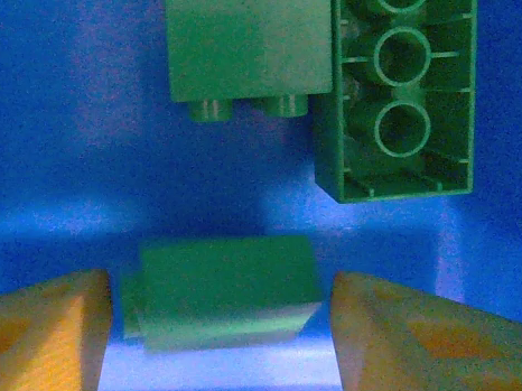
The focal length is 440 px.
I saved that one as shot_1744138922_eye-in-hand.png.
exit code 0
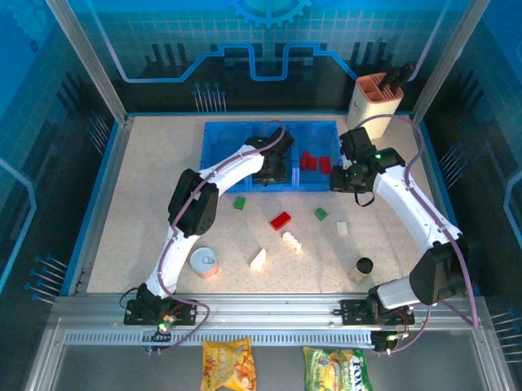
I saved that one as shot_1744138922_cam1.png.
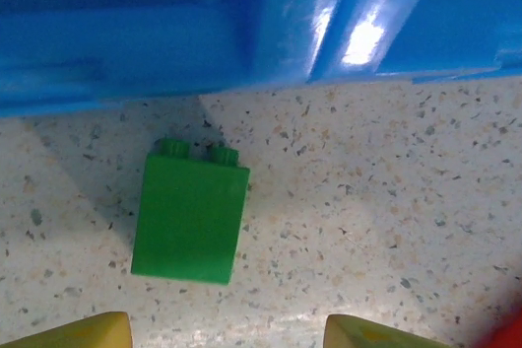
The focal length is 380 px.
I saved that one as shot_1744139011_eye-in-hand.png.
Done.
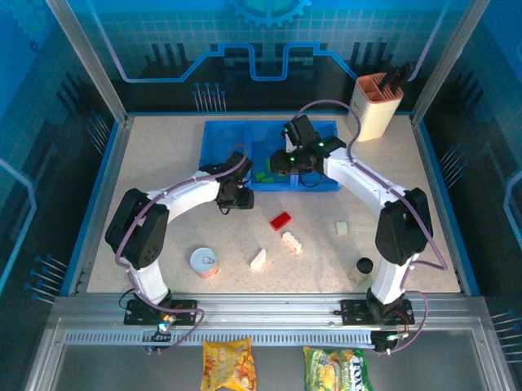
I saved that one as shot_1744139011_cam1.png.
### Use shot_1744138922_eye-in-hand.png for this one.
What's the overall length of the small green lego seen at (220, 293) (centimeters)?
Around 5 cm, longest side.

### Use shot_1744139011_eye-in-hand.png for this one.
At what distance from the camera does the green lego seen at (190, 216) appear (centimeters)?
The depth is 12 cm.

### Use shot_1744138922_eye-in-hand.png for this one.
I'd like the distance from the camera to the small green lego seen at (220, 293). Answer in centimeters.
9 cm from the camera.

